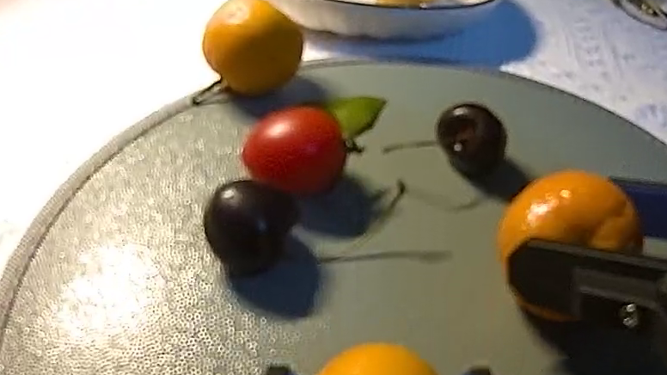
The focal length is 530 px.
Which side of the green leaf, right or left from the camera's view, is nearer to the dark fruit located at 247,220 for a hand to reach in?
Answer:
Left
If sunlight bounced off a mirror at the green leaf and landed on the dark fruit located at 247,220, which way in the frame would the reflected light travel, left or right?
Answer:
Left
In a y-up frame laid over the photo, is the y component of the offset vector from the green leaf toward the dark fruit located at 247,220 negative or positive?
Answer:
Negative
